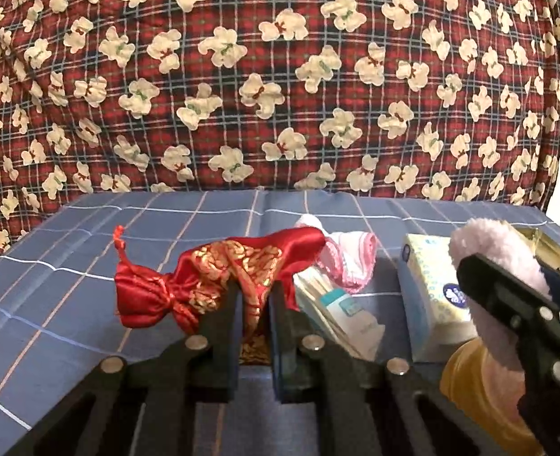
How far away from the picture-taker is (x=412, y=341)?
19.2 centimetres

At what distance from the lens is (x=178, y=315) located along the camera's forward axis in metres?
0.122

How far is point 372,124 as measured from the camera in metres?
0.442

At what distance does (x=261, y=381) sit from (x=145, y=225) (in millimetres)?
284

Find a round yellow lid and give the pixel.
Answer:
(483, 402)

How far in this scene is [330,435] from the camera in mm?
48

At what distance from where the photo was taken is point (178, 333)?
20.1 cm

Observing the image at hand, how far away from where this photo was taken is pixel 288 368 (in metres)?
0.072

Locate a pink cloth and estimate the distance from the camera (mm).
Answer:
(348, 258), 248 mm

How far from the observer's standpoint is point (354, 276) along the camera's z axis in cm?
24.5

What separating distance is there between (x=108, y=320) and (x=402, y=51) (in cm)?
56.4

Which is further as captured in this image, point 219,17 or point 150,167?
point 150,167

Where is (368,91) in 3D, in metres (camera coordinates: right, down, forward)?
(0.154, -0.228, 0.409)

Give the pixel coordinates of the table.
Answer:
(16, 317)

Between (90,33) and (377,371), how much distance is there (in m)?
0.575

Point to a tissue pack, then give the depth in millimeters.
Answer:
(429,295), 181 millimeters

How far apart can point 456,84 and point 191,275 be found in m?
0.574

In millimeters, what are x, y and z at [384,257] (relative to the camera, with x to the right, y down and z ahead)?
(130, 37, 322)

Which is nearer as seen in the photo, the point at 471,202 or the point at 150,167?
the point at 150,167

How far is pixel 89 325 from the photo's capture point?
0.188 meters

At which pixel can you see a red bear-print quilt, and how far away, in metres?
[263, 61], 0.370 metres

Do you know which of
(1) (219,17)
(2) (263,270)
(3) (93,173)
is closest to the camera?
(2) (263,270)
